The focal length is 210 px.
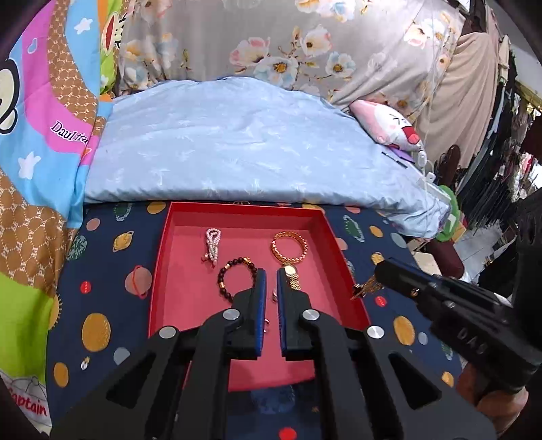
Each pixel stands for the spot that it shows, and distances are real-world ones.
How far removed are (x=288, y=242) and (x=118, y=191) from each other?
30.3 centimetres

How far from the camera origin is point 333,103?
1012mm

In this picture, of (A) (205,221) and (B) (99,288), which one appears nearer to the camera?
(B) (99,288)

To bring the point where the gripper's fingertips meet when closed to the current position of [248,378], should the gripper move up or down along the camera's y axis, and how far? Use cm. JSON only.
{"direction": "down", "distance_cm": 13.9}

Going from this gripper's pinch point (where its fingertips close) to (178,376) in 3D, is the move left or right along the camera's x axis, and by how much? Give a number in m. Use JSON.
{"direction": "left", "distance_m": 0.032}

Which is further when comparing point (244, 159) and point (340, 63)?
point (340, 63)

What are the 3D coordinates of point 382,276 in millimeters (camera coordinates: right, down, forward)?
(85, 43, 138)

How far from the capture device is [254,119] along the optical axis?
24.15 inches

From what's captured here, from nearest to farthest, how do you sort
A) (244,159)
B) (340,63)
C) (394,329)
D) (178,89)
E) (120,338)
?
(120,338) < (394,329) < (244,159) < (178,89) < (340,63)

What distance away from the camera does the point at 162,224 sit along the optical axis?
30.0 cm

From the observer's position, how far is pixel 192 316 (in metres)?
0.217

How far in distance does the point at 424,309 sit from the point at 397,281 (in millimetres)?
43

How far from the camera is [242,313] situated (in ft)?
0.266

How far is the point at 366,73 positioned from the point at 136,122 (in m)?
1.114

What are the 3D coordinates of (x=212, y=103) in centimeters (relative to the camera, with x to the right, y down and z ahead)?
(-21.7, -43.4, 66.9)

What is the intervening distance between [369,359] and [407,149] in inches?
46.90

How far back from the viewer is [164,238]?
23.8cm

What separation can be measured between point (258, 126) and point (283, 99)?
43.1 centimetres

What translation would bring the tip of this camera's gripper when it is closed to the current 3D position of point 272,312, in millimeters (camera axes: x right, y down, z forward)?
(2, 82, 116)

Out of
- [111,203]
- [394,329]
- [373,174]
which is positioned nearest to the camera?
[394,329]

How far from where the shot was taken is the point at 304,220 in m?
0.347

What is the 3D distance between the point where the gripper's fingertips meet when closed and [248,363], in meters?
0.143

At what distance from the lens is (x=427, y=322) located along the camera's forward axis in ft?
0.887

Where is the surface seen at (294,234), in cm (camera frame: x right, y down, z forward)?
(3.9, 2.3, 34.2)

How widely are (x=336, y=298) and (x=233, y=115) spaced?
607 millimetres

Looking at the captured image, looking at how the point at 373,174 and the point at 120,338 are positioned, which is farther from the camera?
the point at 373,174

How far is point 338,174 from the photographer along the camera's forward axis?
48.6cm
